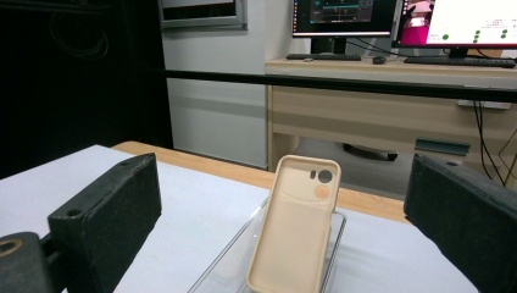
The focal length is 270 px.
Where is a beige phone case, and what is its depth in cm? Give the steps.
Pixel: (288, 260)
Edge pixels: (263, 220), (328, 232)
Size in pixels = sqrt((328 - 263)^2 + (232 - 220)^2) = 66 px
Actual size: about 7.7 cm
Distance = focal length * actual size / size in pixels = 270 * 7.7 / 66 = 31.5 cm
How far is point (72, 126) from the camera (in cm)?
138.0
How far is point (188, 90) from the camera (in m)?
1.78
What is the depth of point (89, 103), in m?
1.43
